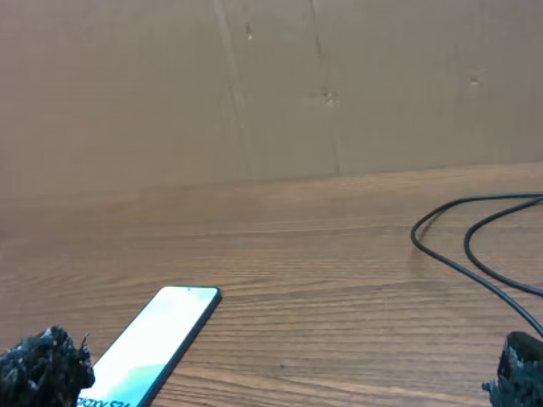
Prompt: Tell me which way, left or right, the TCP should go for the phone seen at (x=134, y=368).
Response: left

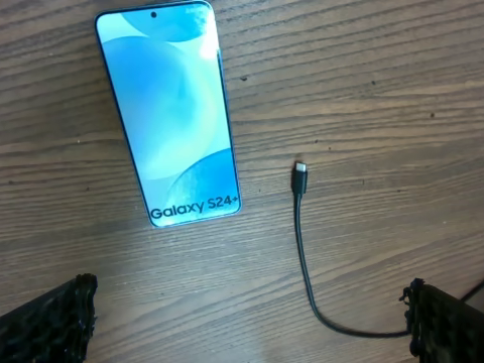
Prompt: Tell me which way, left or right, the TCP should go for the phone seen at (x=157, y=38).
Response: left

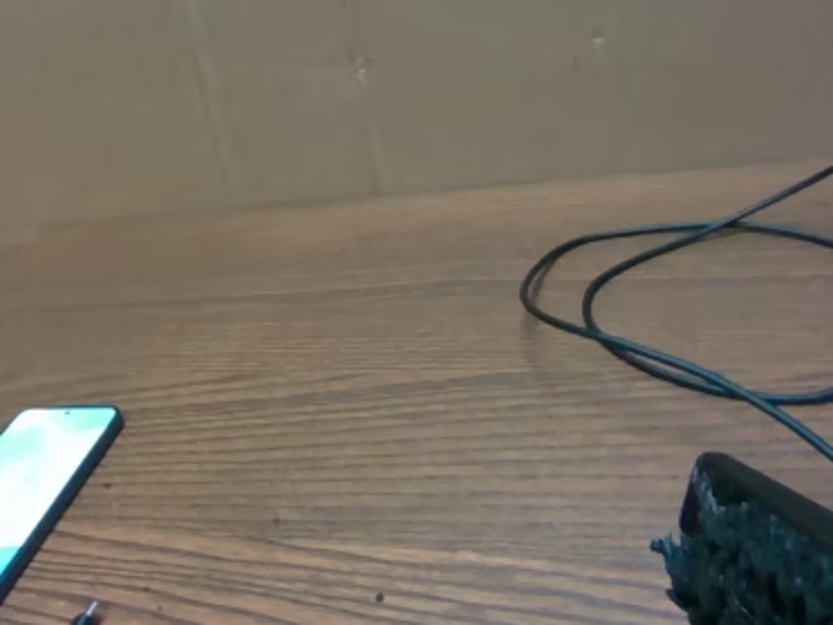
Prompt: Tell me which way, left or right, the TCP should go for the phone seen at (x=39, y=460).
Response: left

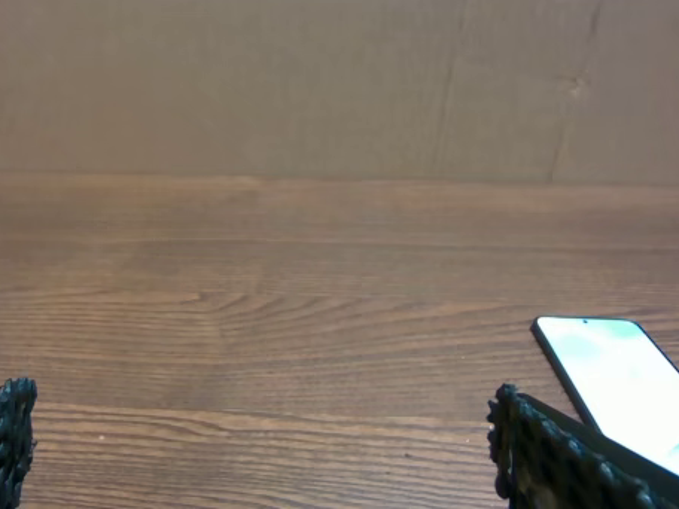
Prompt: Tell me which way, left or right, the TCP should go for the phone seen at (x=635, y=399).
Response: right

